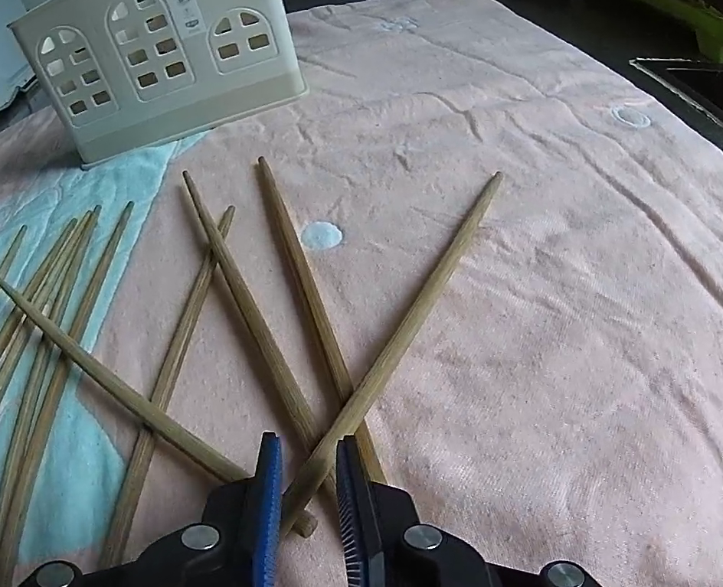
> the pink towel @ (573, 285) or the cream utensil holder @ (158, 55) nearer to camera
The pink towel
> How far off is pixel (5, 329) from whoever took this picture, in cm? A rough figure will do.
~21 centimeters
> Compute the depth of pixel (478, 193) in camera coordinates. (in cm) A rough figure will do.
~23 centimeters
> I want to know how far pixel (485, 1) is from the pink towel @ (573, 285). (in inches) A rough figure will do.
~18 inches
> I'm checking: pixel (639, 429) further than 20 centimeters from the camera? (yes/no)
No
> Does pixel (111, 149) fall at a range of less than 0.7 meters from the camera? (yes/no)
Yes
